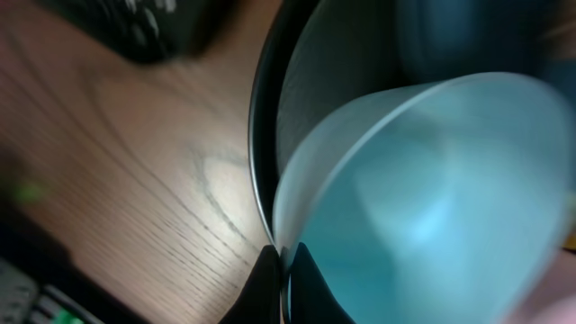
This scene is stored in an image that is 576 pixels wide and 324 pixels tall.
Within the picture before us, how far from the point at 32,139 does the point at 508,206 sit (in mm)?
348

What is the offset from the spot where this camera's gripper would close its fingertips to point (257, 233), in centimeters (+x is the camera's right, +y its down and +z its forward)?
(-2.2, 2.4, 14.1)

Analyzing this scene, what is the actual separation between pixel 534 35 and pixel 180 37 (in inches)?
9.38

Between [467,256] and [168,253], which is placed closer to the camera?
[467,256]

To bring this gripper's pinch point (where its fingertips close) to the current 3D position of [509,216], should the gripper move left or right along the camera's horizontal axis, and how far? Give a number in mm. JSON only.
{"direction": "right", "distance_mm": 106}

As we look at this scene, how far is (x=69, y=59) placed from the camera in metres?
0.24

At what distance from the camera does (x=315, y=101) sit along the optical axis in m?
0.21

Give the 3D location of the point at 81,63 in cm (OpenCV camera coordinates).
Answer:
(-16.5, -7.9, 23.5)

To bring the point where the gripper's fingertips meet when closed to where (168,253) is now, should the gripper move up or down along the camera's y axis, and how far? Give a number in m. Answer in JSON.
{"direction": "down", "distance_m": 0.045}

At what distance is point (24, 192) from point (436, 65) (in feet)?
1.17

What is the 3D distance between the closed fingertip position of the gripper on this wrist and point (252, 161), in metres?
0.12

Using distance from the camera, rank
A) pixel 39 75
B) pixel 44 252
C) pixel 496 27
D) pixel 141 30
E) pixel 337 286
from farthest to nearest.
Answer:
pixel 44 252 > pixel 39 75 > pixel 141 30 > pixel 496 27 > pixel 337 286

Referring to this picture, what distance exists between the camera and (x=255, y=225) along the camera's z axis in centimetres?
23.5

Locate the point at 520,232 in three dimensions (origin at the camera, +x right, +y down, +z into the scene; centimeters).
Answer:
(11.0, 3.4, 13.5)

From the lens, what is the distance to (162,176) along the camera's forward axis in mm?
240

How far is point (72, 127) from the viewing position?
0.24 meters

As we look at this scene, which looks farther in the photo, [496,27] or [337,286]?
[496,27]

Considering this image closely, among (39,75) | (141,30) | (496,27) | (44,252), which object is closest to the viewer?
(496,27)

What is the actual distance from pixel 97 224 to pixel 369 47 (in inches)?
10.53

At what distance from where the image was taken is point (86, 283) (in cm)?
26.9

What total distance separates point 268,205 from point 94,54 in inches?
7.25

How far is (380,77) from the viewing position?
0.20 metres

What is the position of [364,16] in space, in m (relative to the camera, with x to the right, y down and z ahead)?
(0.054, -0.098, 0.197)

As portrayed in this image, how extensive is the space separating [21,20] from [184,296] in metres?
0.27

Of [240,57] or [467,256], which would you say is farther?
[240,57]

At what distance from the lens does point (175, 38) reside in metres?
0.22

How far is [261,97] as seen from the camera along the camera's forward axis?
204 millimetres
